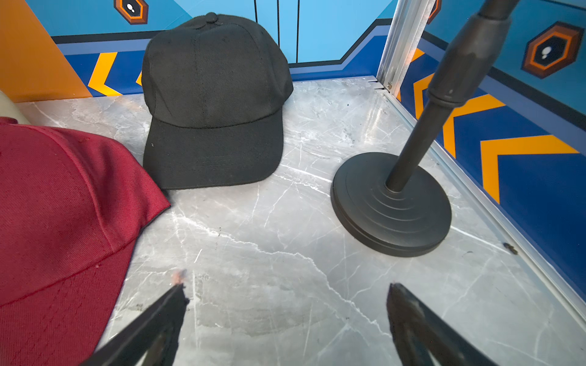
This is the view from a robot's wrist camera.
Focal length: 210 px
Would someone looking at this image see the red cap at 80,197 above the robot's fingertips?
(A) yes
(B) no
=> A
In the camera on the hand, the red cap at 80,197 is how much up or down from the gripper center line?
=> 0.8 centimeters up
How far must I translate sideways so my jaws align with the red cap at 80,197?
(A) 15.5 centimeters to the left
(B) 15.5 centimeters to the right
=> A
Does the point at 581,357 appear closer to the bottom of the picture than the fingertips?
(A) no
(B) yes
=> B
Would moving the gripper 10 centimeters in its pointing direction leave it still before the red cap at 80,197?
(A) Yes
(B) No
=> B
